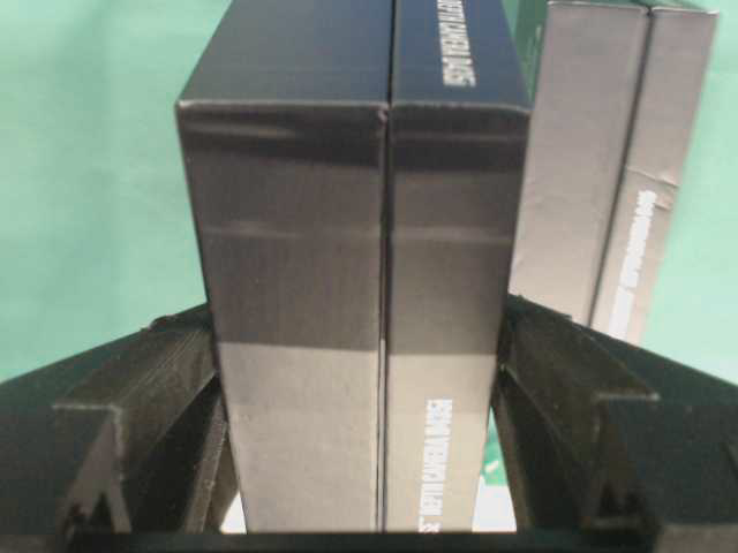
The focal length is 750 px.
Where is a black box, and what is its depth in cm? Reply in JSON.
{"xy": [459, 100], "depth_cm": 9.9}
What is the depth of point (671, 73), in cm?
24.2
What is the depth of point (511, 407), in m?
0.13
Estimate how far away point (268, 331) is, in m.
0.12
